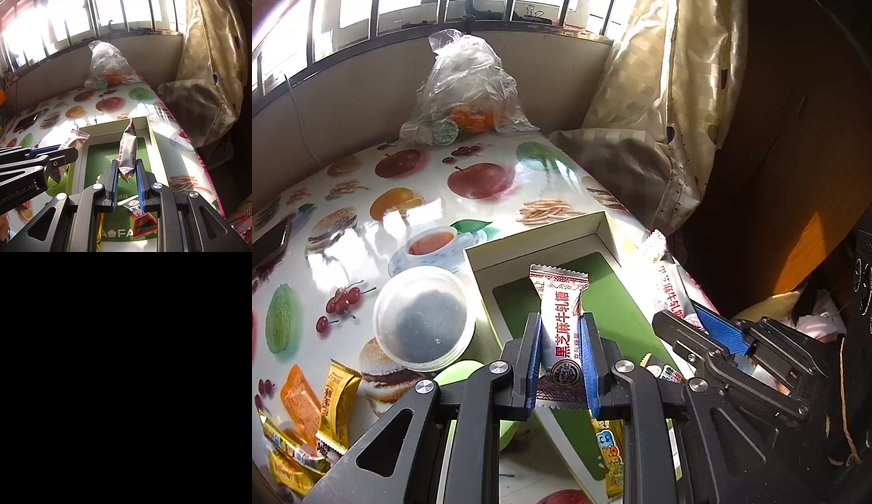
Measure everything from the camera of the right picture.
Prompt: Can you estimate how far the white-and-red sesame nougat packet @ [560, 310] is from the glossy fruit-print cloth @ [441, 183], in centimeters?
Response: 26.5 centimetres

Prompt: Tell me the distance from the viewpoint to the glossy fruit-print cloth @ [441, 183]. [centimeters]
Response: 28.8 centimetres

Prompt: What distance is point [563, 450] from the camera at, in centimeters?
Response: 13.5 centimetres

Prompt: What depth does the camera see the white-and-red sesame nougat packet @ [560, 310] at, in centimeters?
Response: 11.4 centimetres

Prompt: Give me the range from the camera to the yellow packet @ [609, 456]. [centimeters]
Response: 12.1 centimetres

